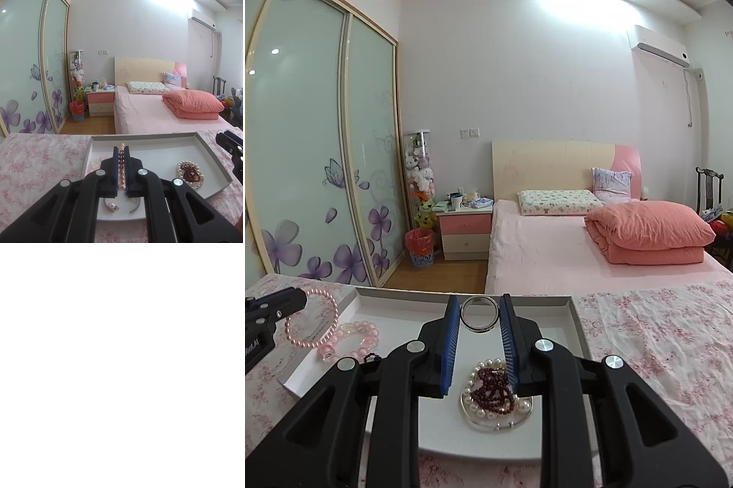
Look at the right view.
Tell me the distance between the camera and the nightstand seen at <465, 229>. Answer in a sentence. The camera depth at the nightstand seen at <465, 229> is 1.93 metres.
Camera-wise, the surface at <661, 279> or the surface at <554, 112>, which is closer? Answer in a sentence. In the depth comparison of the surface at <661, 279> and the surface at <554, 112>, the closer one is the surface at <661, 279>.
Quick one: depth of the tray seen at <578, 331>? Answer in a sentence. Relative to the camera, the tray seen at <578, 331> sits at a depth of 0.24 metres.
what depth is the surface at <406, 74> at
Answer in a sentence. The surface at <406, 74> is at a depth of 1.72 metres.
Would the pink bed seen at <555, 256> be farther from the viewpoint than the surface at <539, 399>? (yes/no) Yes.
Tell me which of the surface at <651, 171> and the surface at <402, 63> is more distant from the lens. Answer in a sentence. Of the surface at <651, 171> and the surface at <402, 63>, the one with the larger depth is the surface at <651, 171>.
